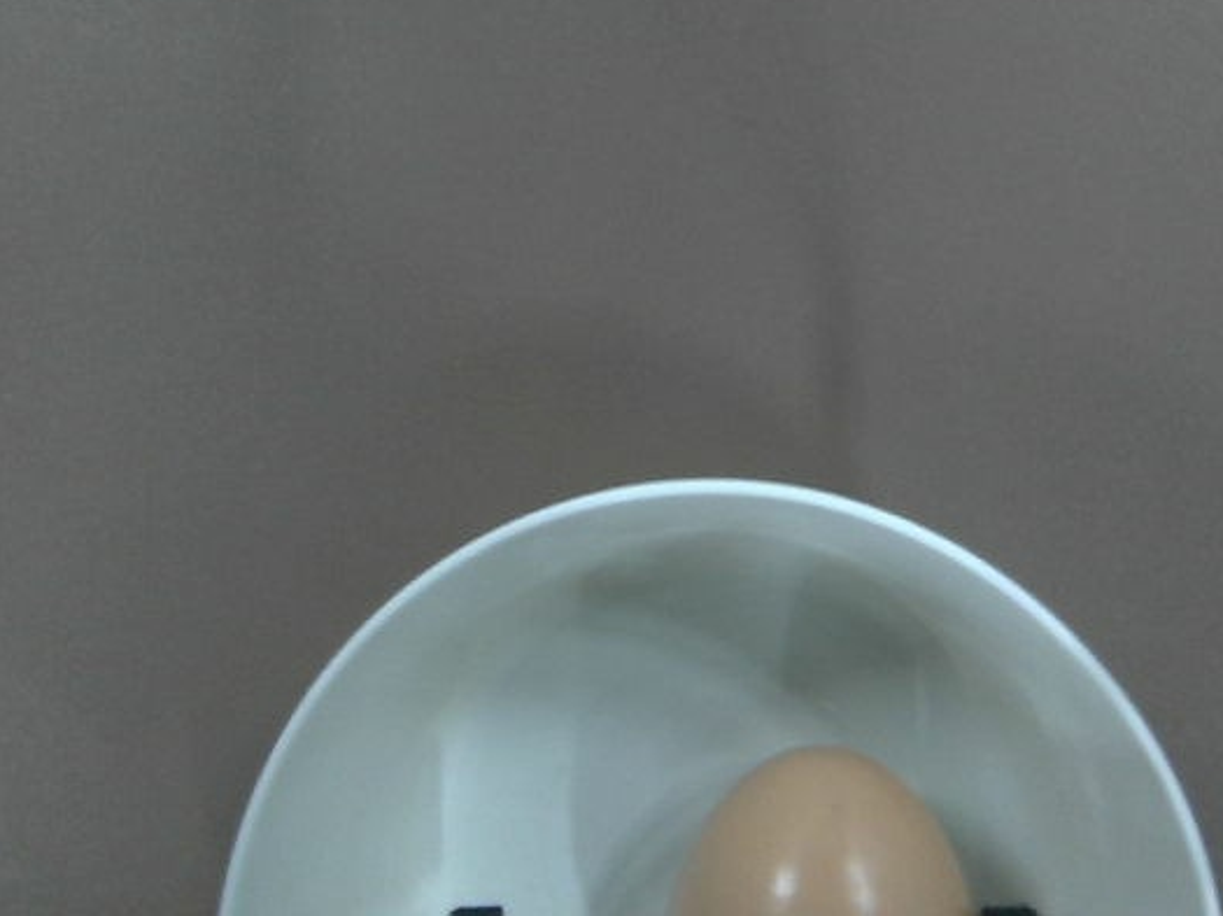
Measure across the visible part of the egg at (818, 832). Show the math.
Physical size ≈ 3.3 cm
Edge pixels: (702, 832), (942, 832)
Size in the image = 942 - 702 = 240 px
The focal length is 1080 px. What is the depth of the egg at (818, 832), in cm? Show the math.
Distance from the camera = focal length × physical size / size in the image = 1080 × 3.3 / 240 = 14.8 cm
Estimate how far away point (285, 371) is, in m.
0.182
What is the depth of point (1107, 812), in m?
0.139
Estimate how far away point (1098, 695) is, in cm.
12.8
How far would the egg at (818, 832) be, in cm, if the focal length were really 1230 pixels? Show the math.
Distance from the camera = focal length × physical size / size in the image = 1230 × 3.3 / 240 = 16.9 cm
